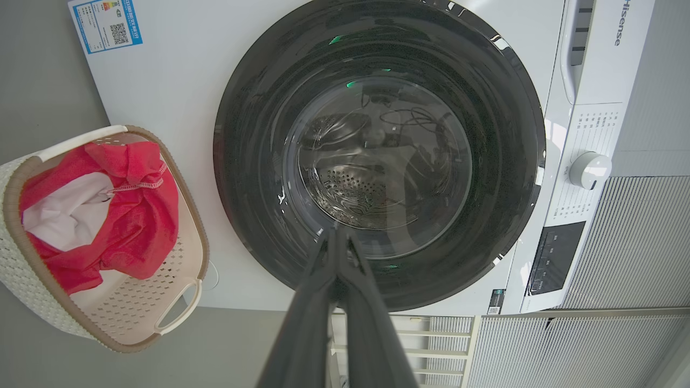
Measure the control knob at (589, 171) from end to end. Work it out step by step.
Actual size ≈ 5.1 cm
Edge pixels: (583, 188), (596, 152)
Size in the image = √((596 − 583)² + (188 − 152)²) = 38 px
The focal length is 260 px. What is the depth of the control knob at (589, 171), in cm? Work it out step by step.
Distance = focal length × actual size / size in the image = 260 × 5.1 / 38 = 34.9 cm
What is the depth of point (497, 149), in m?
0.33
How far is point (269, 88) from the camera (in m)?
0.34
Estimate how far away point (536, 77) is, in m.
0.31
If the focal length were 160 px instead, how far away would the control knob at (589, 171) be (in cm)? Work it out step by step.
Distance = focal length × actual size / size in the image = 160 × 5.1 / 38 = 21.5 cm
